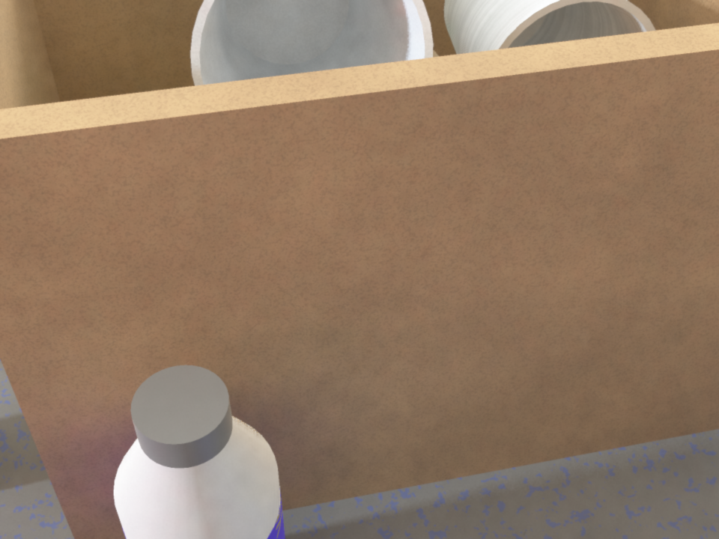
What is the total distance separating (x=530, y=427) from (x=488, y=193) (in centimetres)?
14.7

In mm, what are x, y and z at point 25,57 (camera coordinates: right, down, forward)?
(-134, -85, 391)

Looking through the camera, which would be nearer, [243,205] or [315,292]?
[243,205]

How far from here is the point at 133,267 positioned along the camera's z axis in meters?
0.313

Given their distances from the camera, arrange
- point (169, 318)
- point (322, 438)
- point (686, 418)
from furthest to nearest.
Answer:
point (686, 418) > point (322, 438) > point (169, 318)

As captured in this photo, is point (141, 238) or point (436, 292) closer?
point (141, 238)

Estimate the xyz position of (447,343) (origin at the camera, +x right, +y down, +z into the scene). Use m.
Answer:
(0.034, 0.028, 0.375)

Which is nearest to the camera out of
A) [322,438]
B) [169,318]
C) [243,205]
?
[243,205]

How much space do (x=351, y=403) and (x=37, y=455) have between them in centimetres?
16.4

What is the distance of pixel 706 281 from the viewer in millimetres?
383

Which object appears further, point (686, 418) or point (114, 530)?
point (686, 418)

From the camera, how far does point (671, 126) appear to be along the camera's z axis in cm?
31.9

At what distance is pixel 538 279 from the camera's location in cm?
36.0

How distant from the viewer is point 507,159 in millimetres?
314

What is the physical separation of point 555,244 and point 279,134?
0.115 m

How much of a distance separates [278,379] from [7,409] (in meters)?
0.177

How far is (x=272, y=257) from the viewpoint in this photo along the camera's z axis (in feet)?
1.059

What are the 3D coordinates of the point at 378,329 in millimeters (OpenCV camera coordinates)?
(7, 22, 361)

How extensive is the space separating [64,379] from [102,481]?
2.62 inches

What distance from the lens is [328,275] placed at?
0.335 metres

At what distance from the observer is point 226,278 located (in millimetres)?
325

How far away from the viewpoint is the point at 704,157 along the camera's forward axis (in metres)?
0.333

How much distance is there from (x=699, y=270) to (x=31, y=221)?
9.64 inches
